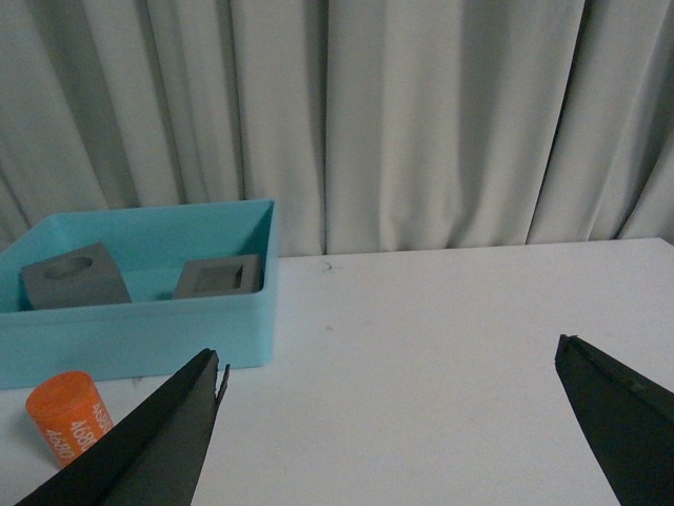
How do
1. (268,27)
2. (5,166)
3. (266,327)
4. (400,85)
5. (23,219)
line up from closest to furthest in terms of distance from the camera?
(266,327) → (268,27) → (400,85) → (5,166) → (23,219)

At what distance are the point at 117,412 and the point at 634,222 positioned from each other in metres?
0.788

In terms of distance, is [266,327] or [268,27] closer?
[266,327]

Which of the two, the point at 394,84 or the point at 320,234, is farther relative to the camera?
the point at 320,234

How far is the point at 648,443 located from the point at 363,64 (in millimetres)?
495

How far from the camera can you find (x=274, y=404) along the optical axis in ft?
1.400

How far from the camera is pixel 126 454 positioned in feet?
0.218

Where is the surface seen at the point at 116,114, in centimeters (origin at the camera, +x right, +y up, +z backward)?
(-27.7, 18.0, -52.2)

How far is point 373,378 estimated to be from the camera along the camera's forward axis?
1.484 feet

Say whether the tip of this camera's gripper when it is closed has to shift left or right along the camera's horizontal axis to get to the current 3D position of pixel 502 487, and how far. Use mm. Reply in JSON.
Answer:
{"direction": "right", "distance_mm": 131}

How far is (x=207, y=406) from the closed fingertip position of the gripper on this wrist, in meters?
0.039

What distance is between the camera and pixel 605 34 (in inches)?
19.84

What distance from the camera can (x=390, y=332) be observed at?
0.515m

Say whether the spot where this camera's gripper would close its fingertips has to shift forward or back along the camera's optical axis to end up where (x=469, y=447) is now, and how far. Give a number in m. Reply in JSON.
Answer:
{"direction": "forward", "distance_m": 0.280}

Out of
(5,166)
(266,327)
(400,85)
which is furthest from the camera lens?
(5,166)

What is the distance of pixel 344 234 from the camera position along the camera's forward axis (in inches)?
25.78

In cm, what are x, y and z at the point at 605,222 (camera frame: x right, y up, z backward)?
(44.5, 5.8, -69.1)

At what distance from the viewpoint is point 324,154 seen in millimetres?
583

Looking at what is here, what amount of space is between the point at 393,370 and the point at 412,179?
0.286m

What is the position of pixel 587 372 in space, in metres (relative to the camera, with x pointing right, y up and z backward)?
(0.054, -0.025, -0.089)

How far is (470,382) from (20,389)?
1.596 feet

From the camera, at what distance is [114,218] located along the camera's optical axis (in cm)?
59.6

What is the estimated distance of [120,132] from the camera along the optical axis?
0.535 metres

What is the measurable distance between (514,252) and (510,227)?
1.62 inches

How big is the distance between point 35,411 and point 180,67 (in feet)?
1.294

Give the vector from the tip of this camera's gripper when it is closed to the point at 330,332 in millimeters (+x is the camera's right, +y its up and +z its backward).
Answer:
(-17, -69, -416)
